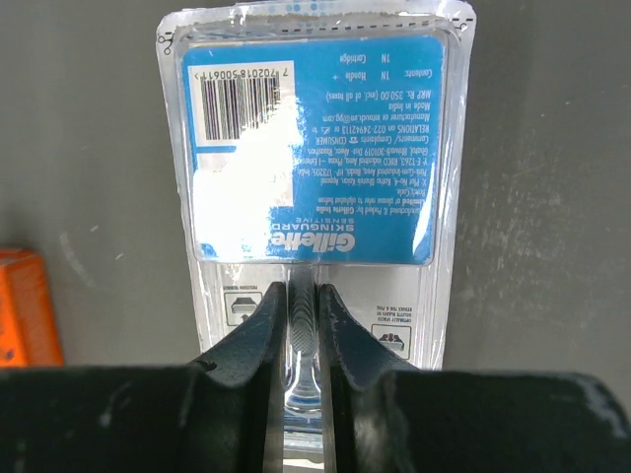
**From this vantage point, how far off is the spot at (2,346), in m? Answer in a sentence.**
It's roughly 0.228 m from the lens.

**Please report the distance between the lens and the spot at (339,43). Answer in m. Answer in a sentence.**
I'd estimate 0.111 m.

**I'd like to know the distance between the spot at (346,181) and the spot at (406,354). Answer in m. Tell me briefly.**
0.078 m or so.

**Which one is closer to the lens, the spot at (346,181) or the spot at (552,87), in this image? Tell me briefly.**
The spot at (346,181), by the look of it.

**Tell me the distance from the camera to the spot at (621,122). Answer in m. Answer in a sentence.**
The camera is 0.146 m from the spot at (621,122).

**closer one? the spot at (224,173) / the spot at (406,354)
Tell me briefly.**
Looks like the spot at (224,173).

**How far is the spot at (621,122) to the spot at (552,87), in m? Answer in a sentence.**
They're about 0.029 m apart.

